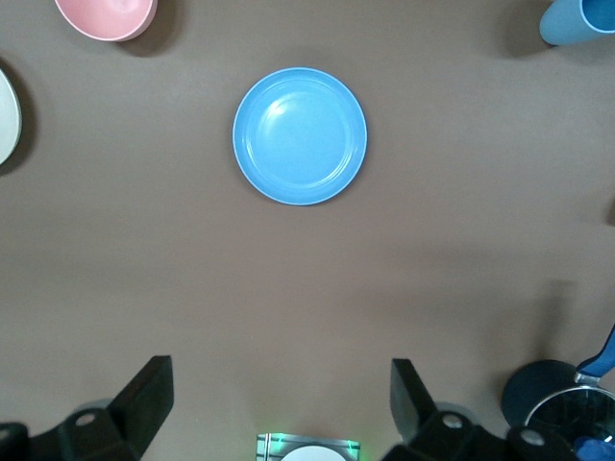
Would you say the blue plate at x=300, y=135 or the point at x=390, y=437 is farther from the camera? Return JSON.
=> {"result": "point at x=390, y=437"}
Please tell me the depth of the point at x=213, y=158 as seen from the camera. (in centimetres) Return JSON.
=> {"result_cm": 58.2}
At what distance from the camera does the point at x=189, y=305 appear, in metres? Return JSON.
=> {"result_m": 0.638}
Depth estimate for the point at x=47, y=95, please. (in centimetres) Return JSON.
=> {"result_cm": 56.8}
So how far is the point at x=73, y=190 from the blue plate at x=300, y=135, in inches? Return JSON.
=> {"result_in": 15.0}
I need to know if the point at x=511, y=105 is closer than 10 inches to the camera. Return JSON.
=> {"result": false}
